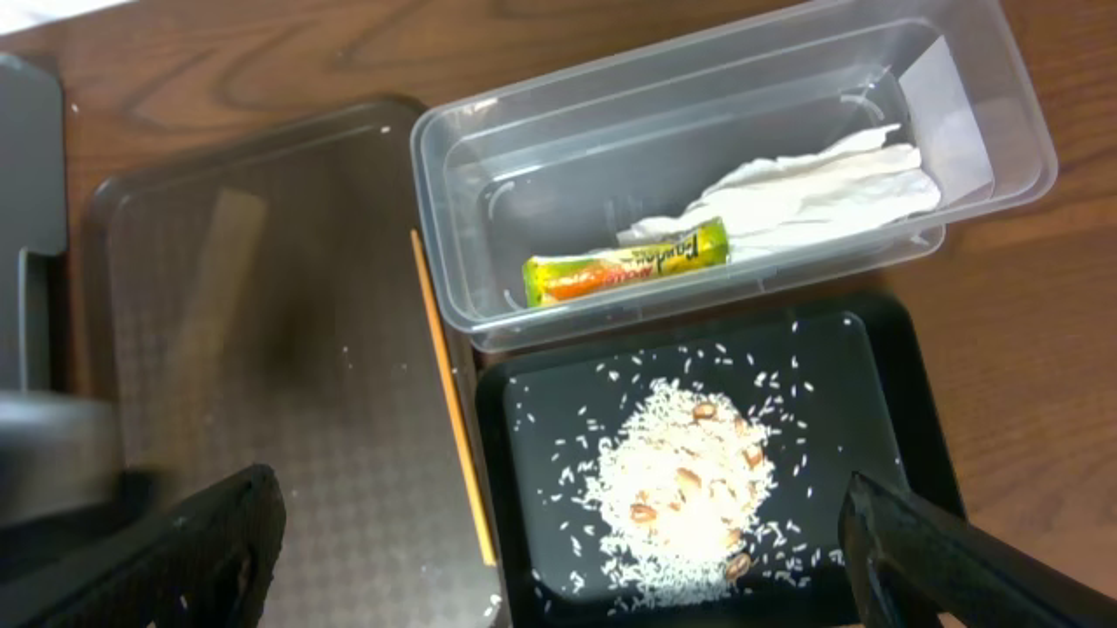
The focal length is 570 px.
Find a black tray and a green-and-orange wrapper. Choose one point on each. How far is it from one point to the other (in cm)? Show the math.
Black tray: pixel (866, 410), depth ≈ 36.1 cm
Green-and-orange wrapper: pixel (561, 278), depth ≈ 37.1 cm
Difference across the image ≈ 21.3 cm
Depth difference = 37.1 - 36.1 = 1.0 cm
Total distance = √(difference across the image² + depth difference²) = √(21.3² + 1.0²) = 21.3 cm
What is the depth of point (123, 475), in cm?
42.4
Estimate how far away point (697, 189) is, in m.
0.394
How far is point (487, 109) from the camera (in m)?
0.328
